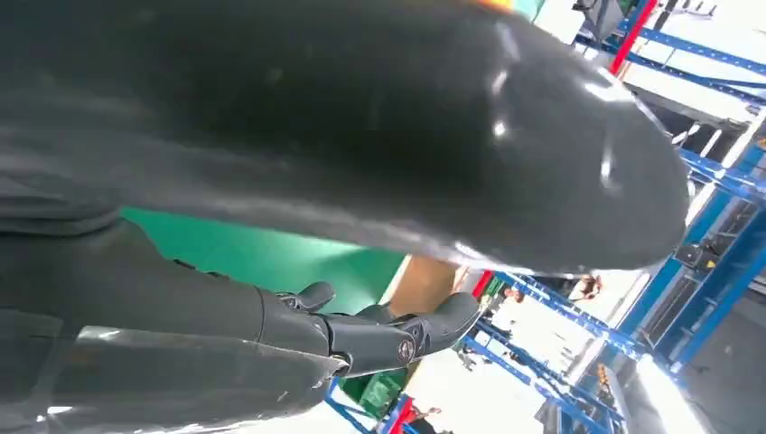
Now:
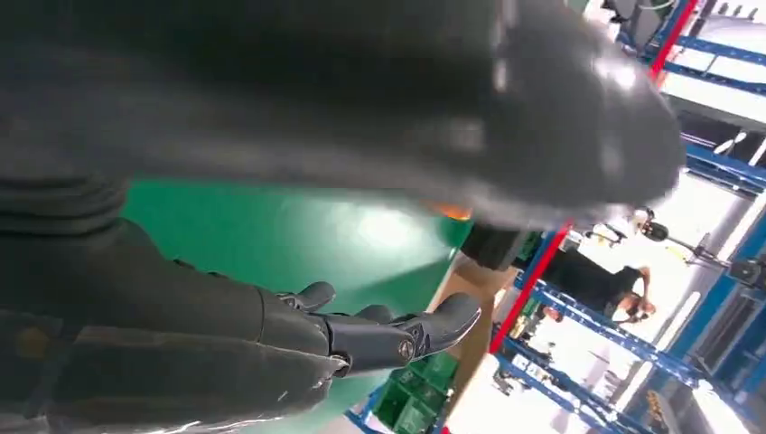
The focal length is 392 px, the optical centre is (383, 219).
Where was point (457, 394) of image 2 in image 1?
[416, 364]
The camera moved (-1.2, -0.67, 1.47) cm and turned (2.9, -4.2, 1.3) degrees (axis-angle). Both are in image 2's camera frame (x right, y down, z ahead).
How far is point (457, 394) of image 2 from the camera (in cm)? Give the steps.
Match in image 1: (416, 364)
Lens distortion: small
With the camera's turn undone = (416, 364) rotated by (-2.9, 4.2, -1.3) degrees = (450, 387)
Shift in x = 450 - 457 = -7 px, too small to triangulate
Depth by eye ≈ 77.5 cm
